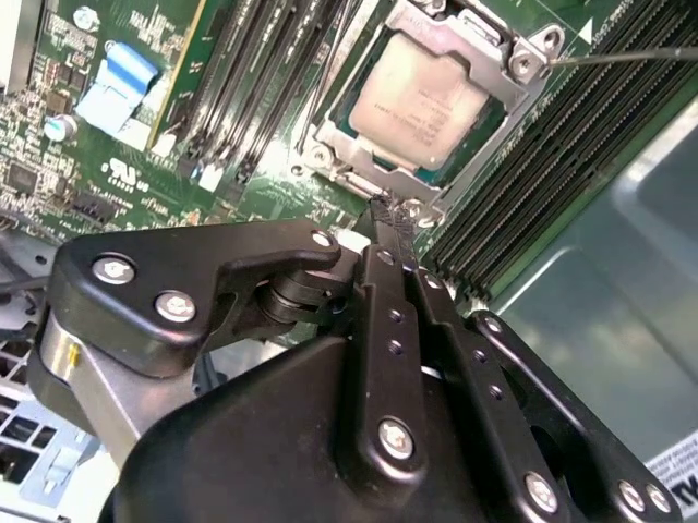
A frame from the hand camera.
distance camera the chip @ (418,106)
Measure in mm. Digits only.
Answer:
163
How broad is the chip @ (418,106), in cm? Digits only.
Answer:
4.3
